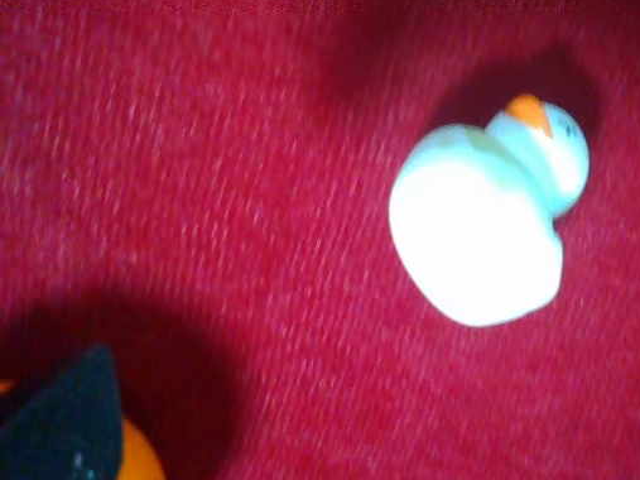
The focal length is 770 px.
The toy at x=477, y=196 measures 5 centimetres across.
